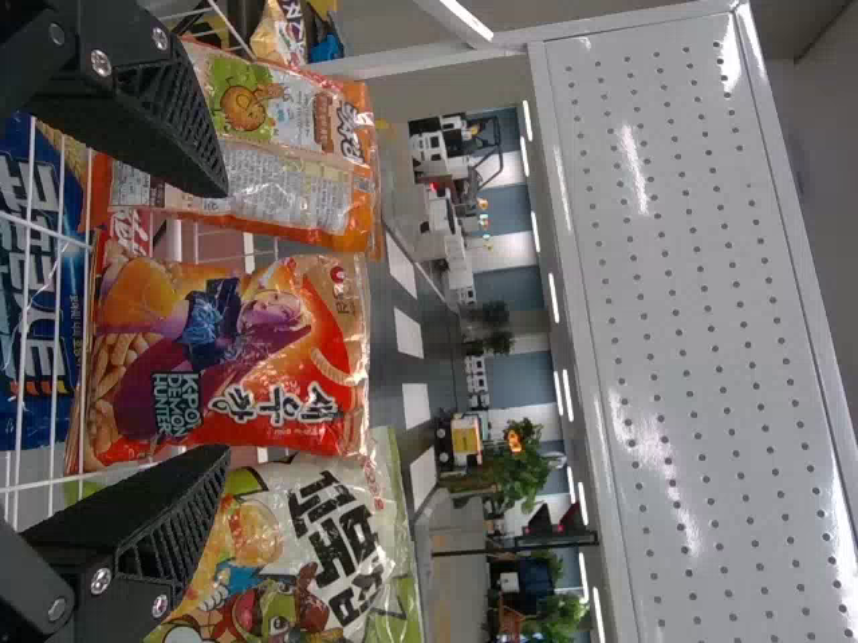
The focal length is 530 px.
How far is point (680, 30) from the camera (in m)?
0.451
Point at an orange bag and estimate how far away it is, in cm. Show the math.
Location: (209, 354)
Endpoints: (90, 353), (367, 375)
Apparent span = sqrt((367 - 90)**2 + (375 - 353)**2) = 278 px
True span ~ 19.4 cm
Depth = focal length * true span / apparent span = 530 * 19.4 / 278 = 37.0 cm
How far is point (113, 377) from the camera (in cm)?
35.9
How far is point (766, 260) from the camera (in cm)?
41.1
